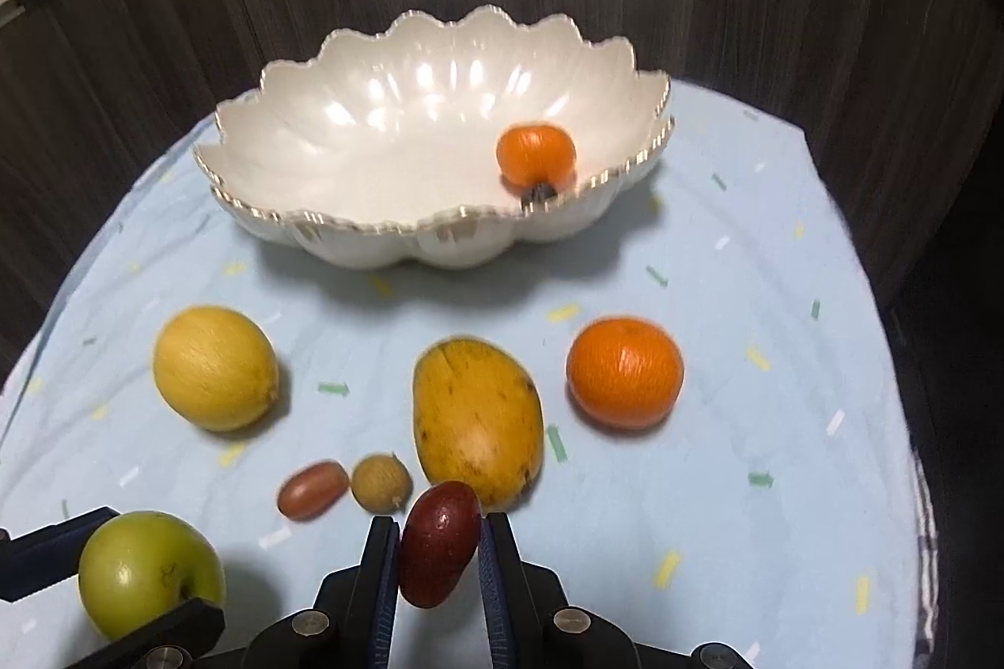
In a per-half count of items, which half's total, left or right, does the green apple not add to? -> right
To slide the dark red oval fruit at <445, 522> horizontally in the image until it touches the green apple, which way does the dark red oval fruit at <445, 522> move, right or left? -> left
